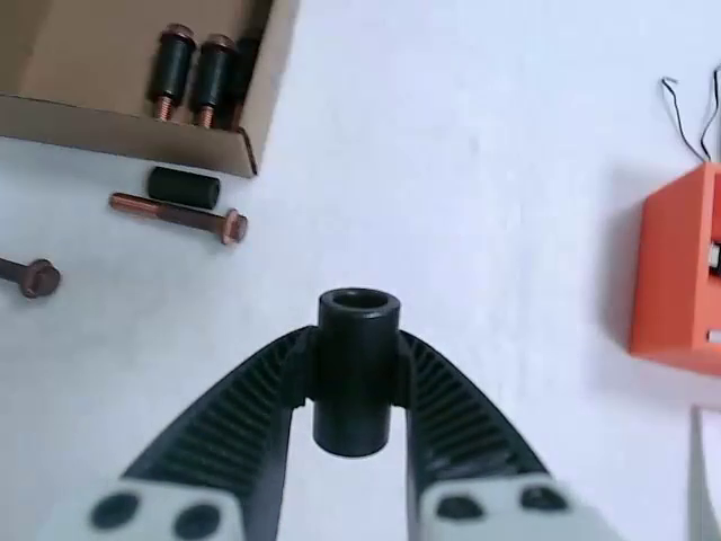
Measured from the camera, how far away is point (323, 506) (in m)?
0.251

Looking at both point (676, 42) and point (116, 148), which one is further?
point (676, 42)

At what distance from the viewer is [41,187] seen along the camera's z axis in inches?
11.08

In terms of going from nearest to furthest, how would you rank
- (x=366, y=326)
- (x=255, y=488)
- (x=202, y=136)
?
(x=255, y=488), (x=366, y=326), (x=202, y=136)

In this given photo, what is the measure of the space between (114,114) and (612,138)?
0.284 meters

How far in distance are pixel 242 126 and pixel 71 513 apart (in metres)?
0.201

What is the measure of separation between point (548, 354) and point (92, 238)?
256mm

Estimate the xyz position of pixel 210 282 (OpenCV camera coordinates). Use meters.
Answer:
(-0.087, 0.006, 0.275)

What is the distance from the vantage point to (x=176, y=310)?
0.270m

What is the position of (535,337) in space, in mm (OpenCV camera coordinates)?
(92, 37, 283)

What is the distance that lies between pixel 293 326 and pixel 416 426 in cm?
18.2

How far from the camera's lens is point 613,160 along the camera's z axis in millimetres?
315

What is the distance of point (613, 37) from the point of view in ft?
1.111

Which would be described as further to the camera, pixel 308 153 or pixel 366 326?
pixel 308 153

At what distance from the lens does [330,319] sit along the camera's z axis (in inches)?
4.92

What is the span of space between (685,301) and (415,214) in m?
0.145

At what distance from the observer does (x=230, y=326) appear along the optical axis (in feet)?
0.886

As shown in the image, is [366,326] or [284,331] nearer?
[366,326]

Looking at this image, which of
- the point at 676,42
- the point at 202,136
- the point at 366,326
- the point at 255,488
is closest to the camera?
the point at 255,488

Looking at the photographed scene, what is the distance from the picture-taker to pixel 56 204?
0.280m

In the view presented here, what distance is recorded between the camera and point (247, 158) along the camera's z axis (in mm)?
269

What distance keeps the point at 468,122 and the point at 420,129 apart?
1.19 inches

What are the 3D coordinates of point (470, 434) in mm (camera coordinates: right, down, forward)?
(19, 31, 95)
